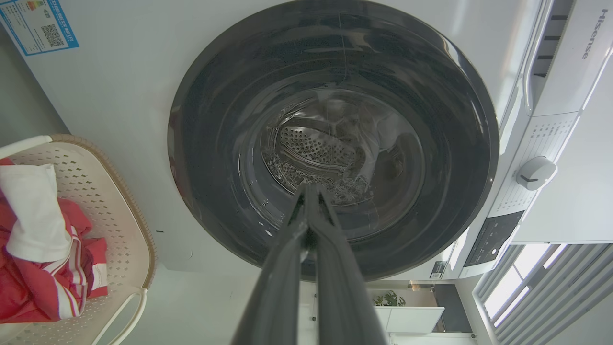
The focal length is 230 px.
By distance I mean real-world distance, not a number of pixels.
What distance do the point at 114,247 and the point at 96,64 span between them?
0.303 meters

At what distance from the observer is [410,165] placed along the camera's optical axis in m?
0.357

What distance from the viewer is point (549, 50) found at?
270mm

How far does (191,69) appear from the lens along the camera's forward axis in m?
0.284

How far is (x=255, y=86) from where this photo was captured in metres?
0.300

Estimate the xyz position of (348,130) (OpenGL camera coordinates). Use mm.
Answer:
(64, 80, -359)

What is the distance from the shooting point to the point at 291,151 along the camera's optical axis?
0.395 m

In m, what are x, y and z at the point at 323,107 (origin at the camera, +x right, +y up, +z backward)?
(0.023, 0.107, -0.334)

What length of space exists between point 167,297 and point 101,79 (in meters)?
0.625

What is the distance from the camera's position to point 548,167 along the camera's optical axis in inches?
13.65

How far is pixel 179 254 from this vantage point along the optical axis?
1.770 feet

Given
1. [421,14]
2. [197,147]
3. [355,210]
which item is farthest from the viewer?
[355,210]

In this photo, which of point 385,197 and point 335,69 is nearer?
point 335,69

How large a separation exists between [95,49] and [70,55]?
0.045 metres

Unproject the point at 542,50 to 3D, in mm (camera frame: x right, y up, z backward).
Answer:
(293, 165, -271)

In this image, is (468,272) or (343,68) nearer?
(343,68)

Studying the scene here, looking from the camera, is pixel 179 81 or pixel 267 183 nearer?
pixel 179 81

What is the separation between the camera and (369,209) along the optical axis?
0.433m

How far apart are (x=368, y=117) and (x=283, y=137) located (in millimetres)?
135

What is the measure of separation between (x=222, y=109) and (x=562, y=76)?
1.499 ft

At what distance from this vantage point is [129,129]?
1.178 ft

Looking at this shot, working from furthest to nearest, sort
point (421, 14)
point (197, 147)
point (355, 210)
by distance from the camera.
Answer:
point (355, 210)
point (197, 147)
point (421, 14)

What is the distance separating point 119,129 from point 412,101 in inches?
17.23
